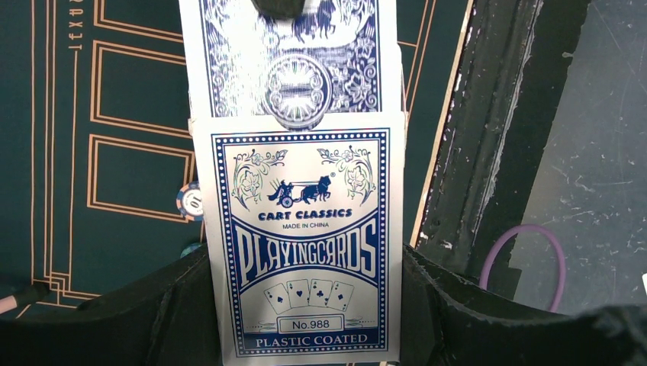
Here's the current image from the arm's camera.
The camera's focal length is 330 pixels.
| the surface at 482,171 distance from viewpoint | 355mm. |
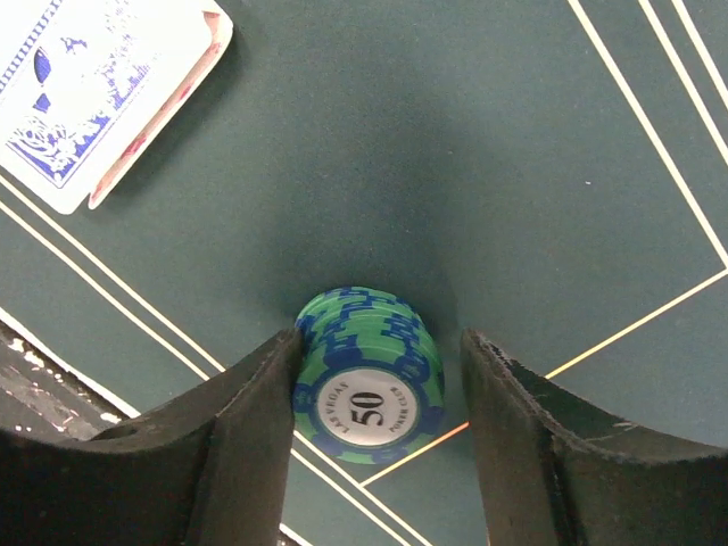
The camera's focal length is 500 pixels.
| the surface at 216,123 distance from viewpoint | 137mm. |
